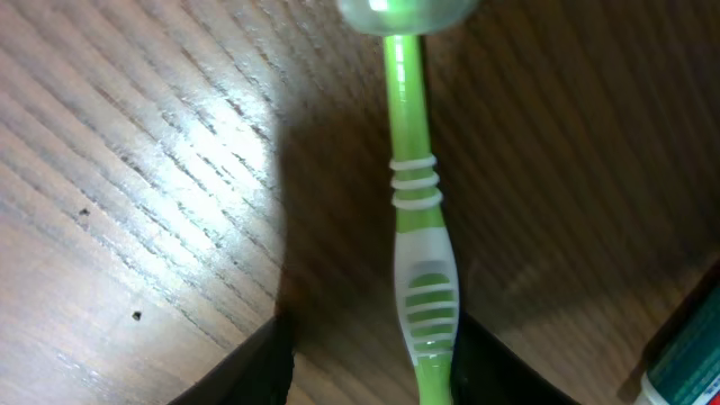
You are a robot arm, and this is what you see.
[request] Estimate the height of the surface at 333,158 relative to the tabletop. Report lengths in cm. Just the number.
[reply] 0.0
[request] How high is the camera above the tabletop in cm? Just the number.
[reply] 7.0
